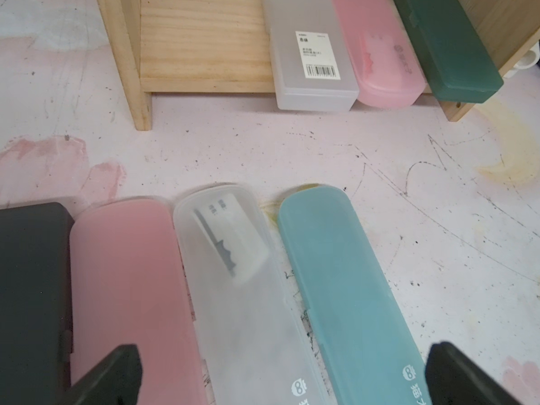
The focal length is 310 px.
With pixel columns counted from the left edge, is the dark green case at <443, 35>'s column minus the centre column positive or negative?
Positive
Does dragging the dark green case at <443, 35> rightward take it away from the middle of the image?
Yes
